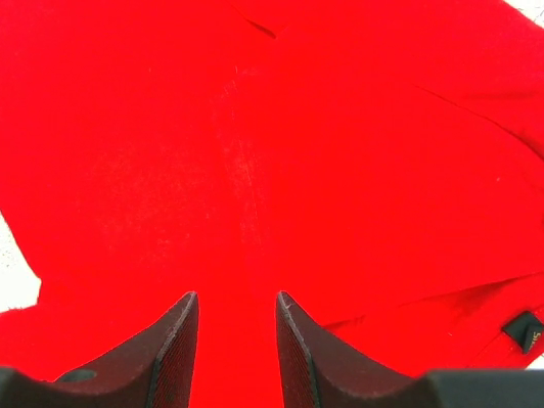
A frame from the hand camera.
Which of the black label and the red cloth is the camera farther from?
=> red cloth
teleop here, will the black label fit between the pads at 30 millimeters open?
=> Yes.
